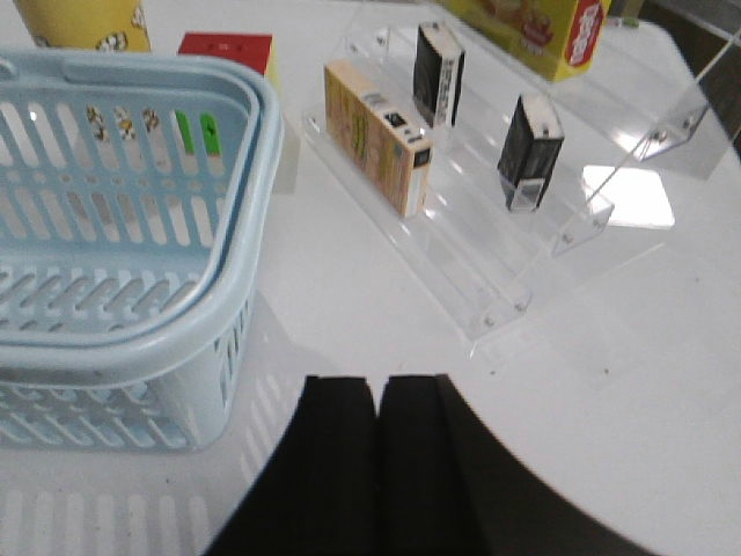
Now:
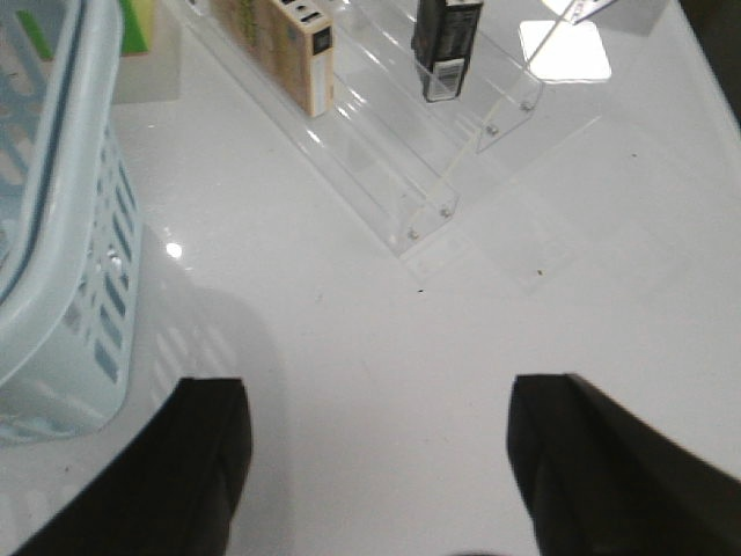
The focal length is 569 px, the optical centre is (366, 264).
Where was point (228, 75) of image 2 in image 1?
[338, 178]
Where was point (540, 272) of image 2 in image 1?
[606, 371]
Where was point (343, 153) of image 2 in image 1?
[429, 249]
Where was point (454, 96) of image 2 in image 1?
[534, 209]
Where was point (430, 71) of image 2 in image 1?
[514, 186]
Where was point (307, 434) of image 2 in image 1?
hidden
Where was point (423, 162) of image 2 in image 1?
[499, 264]
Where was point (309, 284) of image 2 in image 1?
[390, 354]
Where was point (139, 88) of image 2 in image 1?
hidden
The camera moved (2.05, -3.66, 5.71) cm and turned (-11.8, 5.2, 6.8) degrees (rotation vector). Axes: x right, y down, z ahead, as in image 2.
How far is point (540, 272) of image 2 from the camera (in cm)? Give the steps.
Match in image 1: (606, 371)
Lens distortion: small
With the camera's turn undone = (606, 371) rotated by (11.8, -5.2, -6.8) degrees = (548, 226)
Shift in y = 226 − 272 = -46 px
Pixels from centre = 226 − 264 = -38 px
Depth = (focal length × move down − pixels from centre × move ahead) / shift = (569 × (-3.66) − (-38) × 5.71) / (-46) = (-2082.54 − (-216.98)) / (-46) = -1865.56 / (-46) = 40.6 cm
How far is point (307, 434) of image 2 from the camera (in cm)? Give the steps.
Match in image 1: hidden, so can't triangulate
Depth ≈ 35.4 cm
